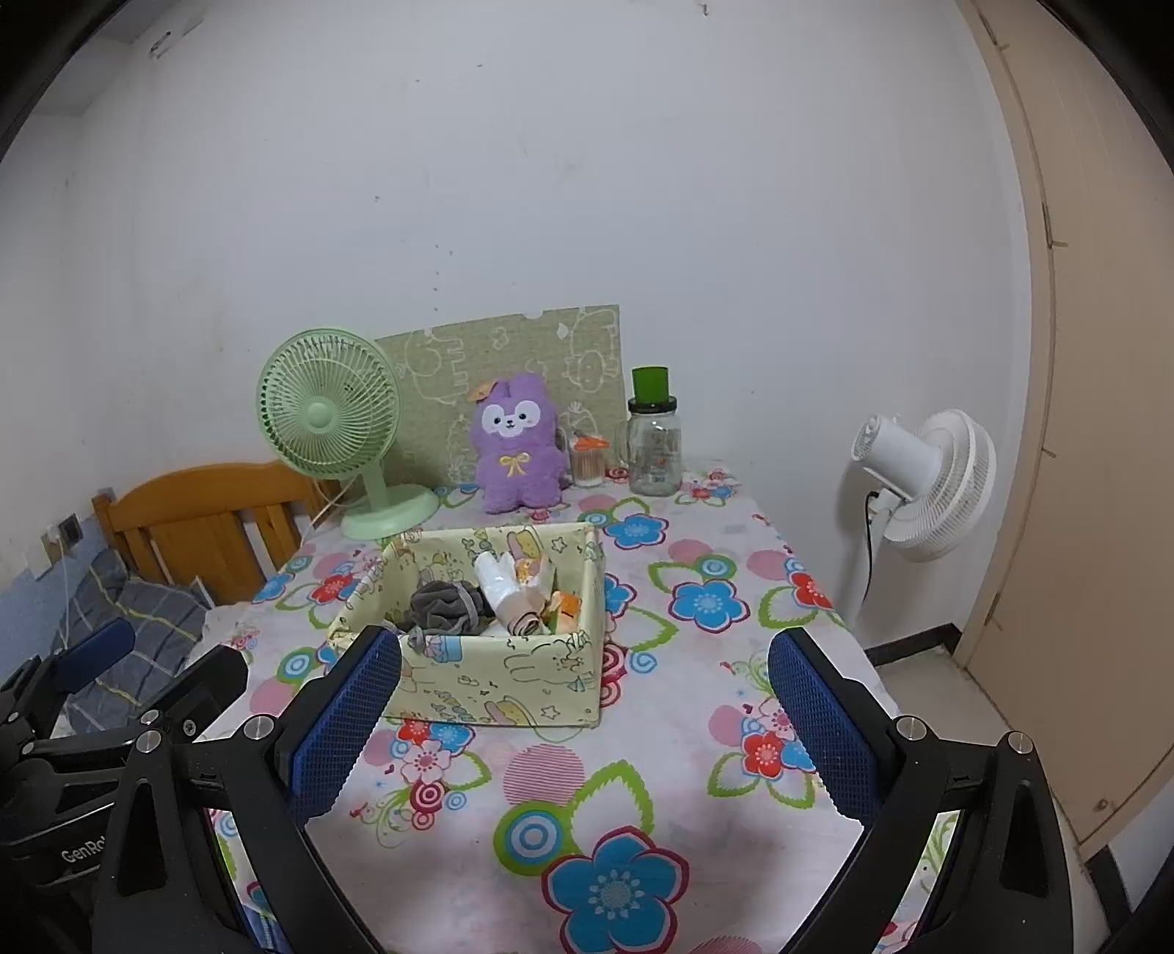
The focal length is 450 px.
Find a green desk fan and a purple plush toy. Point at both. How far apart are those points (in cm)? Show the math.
Green desk fan: at (328, 395), depth ≈ 50.6 cm
Purple plush toy: at (519, 461), depth ≈ 64.8 cm
Difference across the image ≈ 25.0 cm
Depth difference = 64.8 − 50.6 = 14.2 cm
Distance = √(difference across the image² + depth difference²) = √(25.0² + 14.2²) = 28.8 cm
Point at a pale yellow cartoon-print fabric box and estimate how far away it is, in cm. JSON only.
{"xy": [475, 680], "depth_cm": 28.5}
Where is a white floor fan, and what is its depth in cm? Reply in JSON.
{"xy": [935, 472], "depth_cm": 59.4}
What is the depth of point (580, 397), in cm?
74.6
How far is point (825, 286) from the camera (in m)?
0.664
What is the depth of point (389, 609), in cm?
36.7
